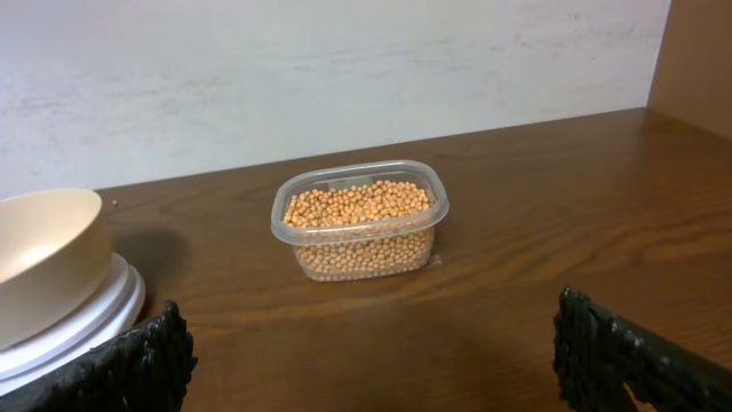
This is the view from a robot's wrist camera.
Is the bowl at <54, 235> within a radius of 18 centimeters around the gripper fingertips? No.
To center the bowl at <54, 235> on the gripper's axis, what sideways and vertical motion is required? Left 30.9 centimeters, down 10.9 centimeters.
